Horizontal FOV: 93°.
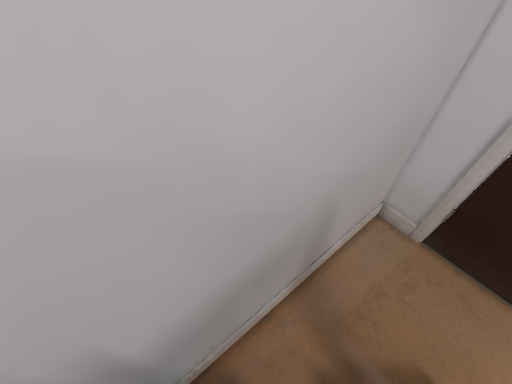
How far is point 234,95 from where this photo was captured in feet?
0.891

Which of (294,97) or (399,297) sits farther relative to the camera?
(399,297)

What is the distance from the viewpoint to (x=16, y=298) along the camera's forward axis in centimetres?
25.0

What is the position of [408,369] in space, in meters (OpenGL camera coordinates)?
(0.577, -0.672, -0.915)

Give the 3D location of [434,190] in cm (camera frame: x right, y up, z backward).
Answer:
(76.7, 0.6, -103.8)

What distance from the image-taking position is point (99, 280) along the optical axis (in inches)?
12.22

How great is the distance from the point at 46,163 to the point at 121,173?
5.8cm

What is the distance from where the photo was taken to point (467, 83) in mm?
770

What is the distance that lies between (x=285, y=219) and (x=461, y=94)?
0.750 m

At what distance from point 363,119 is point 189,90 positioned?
0.422 meters

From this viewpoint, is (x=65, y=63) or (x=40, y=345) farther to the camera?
(x=40, y=345)

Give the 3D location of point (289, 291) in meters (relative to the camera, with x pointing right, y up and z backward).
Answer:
(0.150, -0.446, -1.084)

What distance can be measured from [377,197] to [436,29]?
0.779 meters

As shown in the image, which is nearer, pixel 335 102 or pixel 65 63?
pixel 65 63

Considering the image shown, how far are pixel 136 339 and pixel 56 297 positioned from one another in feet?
0.812

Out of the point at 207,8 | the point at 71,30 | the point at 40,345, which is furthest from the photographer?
the point at 40,345

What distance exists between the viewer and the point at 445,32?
0.527m

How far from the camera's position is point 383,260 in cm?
118.7

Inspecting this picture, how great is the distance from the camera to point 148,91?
0.692 ft

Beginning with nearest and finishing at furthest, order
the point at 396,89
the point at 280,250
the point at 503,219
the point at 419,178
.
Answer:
1. the point at 396,89
2. the point at 280,250
3. the point at 503,219
4. the point at 419,178

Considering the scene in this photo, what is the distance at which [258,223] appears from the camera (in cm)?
50.4

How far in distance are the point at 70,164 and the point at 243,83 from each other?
18.5cm

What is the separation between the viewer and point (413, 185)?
43.50 inches
